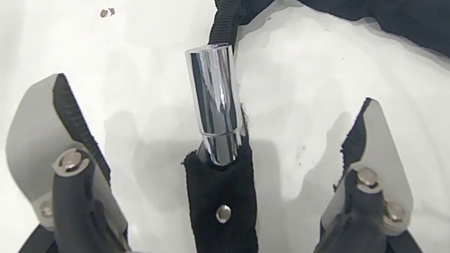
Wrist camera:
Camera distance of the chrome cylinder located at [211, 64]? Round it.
Somewhere near 11 cm.
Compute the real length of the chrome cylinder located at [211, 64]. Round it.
I'd guess 5 cm.
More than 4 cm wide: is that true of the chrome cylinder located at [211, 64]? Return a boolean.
False
